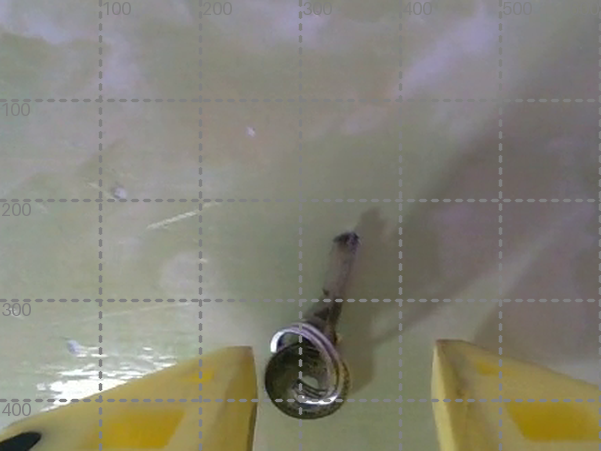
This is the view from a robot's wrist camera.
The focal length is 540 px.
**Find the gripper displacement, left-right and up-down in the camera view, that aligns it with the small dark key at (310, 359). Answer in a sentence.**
Shift 6 mm left and 3 mm up.

